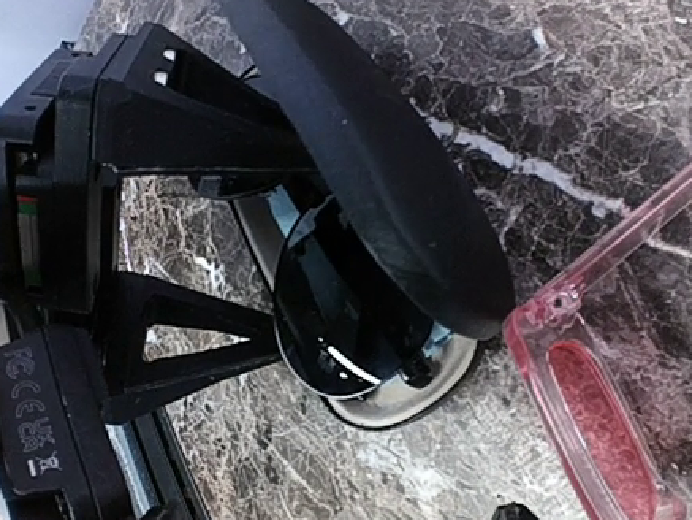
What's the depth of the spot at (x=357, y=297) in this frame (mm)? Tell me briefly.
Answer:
Depth: 169 mm.
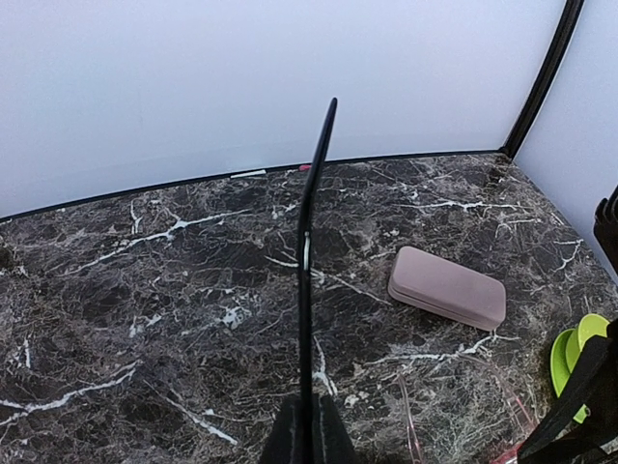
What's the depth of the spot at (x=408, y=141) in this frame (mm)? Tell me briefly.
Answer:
Depth: 635 mm.
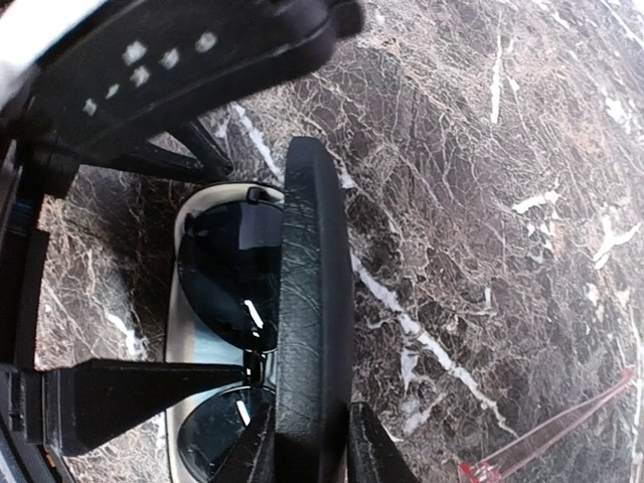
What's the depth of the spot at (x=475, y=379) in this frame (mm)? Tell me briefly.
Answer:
Depth: 155 mm.
